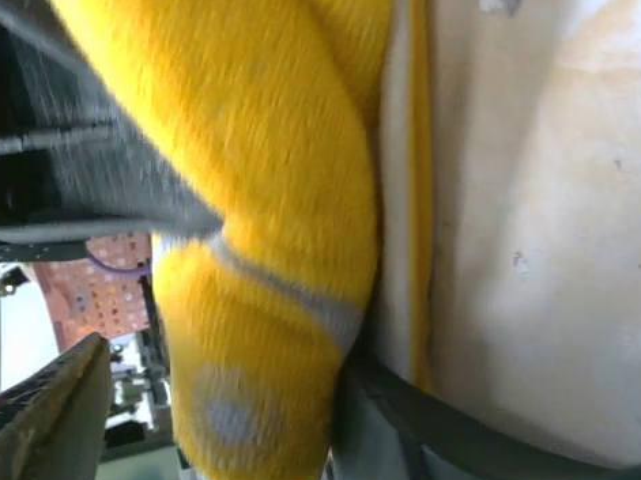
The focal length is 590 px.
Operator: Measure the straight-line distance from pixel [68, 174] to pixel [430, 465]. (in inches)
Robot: 3.9
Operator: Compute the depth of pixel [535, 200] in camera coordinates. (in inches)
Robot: 3.4
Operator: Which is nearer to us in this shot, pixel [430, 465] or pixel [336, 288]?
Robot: pixel [430, 465]
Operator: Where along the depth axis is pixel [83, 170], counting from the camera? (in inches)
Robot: 4.9
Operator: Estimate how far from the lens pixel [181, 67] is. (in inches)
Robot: 3.4
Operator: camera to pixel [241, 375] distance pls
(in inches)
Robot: 4.3
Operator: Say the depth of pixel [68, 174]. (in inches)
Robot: 5.1
